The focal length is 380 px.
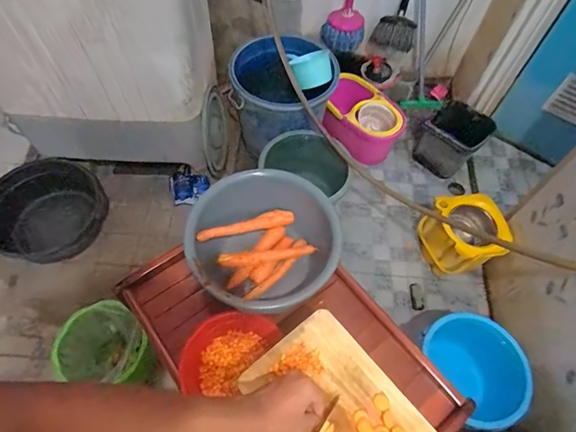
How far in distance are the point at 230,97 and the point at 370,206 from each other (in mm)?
761

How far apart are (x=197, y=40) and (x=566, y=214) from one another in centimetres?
122.0

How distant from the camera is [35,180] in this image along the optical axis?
1500 millimetres

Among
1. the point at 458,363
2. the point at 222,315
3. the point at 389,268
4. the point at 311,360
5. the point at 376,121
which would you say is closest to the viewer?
the point at 311,360

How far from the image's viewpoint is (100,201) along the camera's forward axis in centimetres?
150.2

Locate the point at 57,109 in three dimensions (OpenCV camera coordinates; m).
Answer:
(-0.779, -0.361, 1.289)

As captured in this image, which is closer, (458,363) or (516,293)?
(458,363)

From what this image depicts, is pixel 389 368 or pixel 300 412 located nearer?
pixel 300 412

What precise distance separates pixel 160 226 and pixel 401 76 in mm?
1358

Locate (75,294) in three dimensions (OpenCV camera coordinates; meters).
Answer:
(-0.791, 0.295, 1.420)

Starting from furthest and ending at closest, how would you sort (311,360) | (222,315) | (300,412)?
(222,315) → (311,360) → (300,412)

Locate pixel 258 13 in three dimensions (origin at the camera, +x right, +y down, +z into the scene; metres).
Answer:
(-0.140, -0.954, 1.798)

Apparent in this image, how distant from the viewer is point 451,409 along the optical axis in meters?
0.732

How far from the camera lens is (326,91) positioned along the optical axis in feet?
4.858

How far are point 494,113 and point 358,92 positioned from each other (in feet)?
2.112

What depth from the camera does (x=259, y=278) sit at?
83.9 centimetres

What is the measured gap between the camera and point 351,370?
0.580m

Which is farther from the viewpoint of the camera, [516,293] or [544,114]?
[544,114]

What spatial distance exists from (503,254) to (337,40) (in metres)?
1.195

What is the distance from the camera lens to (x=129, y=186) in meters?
1.626

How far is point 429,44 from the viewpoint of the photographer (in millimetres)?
1873

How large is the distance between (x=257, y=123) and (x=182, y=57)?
0.407 m

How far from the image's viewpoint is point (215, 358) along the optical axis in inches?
29.33
